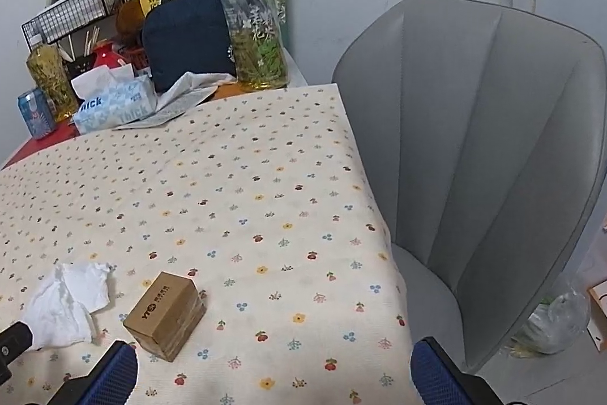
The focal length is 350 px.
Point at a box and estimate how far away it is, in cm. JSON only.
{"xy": [165, 315], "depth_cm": 19.4}
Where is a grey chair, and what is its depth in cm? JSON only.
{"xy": [488, 171], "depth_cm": 42.4}
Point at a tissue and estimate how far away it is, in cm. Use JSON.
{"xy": [69, 307], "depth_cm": 22.9}
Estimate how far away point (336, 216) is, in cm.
28.2
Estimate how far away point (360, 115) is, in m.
0.562
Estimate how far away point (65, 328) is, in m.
0.220
